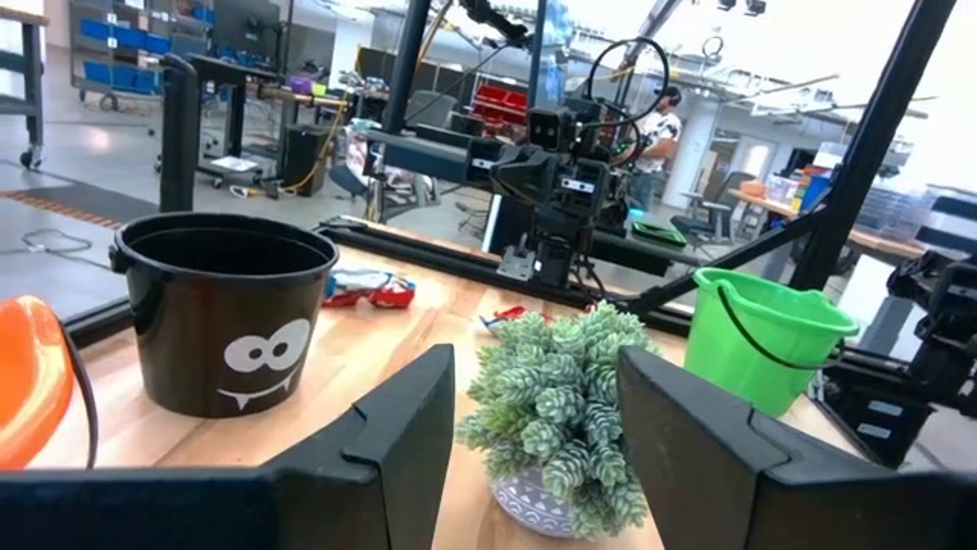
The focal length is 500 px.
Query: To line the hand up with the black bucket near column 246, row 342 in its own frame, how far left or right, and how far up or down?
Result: left by 0.176 metres, down by 0.097 metres
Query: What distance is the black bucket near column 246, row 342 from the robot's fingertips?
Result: 0.284 metres
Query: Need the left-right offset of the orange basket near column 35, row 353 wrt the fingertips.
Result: left by 0.165 metres
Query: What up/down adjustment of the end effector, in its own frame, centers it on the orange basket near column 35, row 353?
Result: down by 0.025 metres
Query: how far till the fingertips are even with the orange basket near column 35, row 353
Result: 0.050 metres
